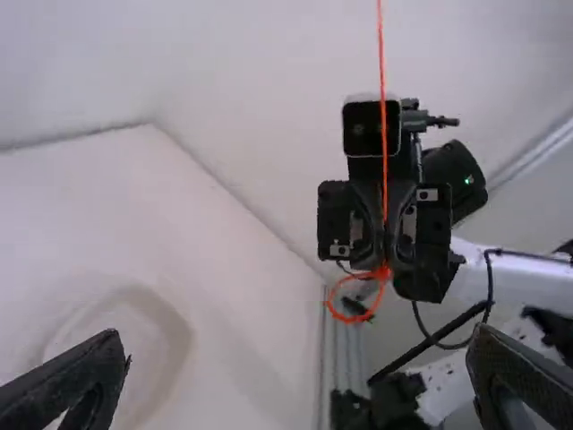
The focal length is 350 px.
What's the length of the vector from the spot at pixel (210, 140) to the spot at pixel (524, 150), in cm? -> 84.1 cm.
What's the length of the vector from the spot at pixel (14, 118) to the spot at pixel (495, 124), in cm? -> 101.0 cm.
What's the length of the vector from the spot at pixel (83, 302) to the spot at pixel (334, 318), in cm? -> 58.5 cm.
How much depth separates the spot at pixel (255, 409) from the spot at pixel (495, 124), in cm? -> 35.0 cm.
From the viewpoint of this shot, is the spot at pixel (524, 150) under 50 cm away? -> No.
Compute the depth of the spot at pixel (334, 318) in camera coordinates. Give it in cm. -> 87.8 cm.
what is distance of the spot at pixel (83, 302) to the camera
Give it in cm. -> 45.4 cm.
